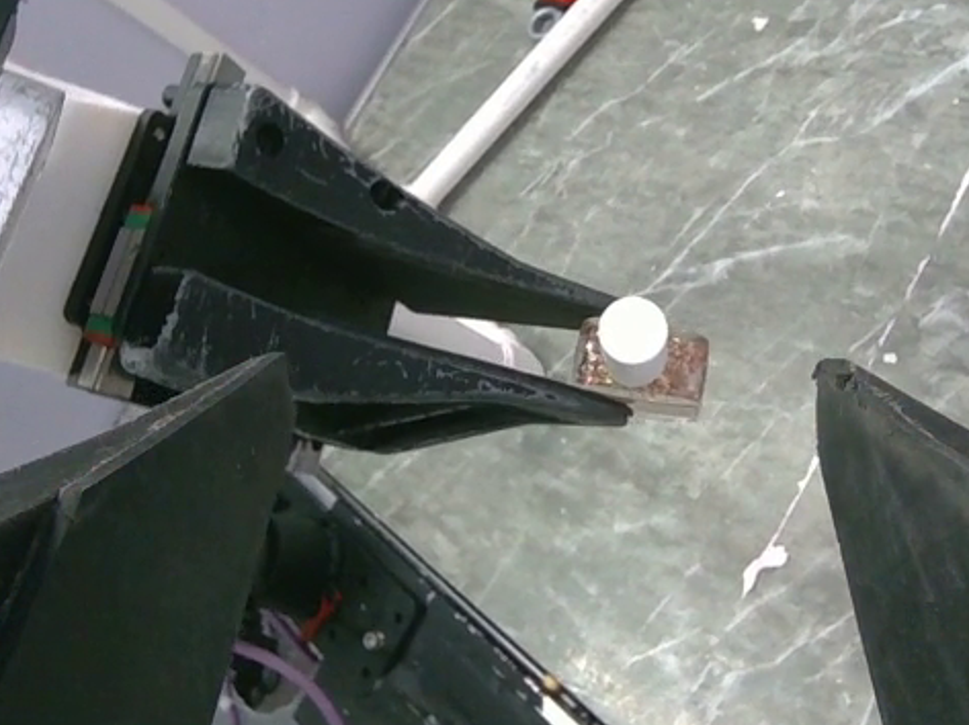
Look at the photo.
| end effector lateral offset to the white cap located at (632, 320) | Right: 18 mm |
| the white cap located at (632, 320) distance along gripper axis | 41 mm |
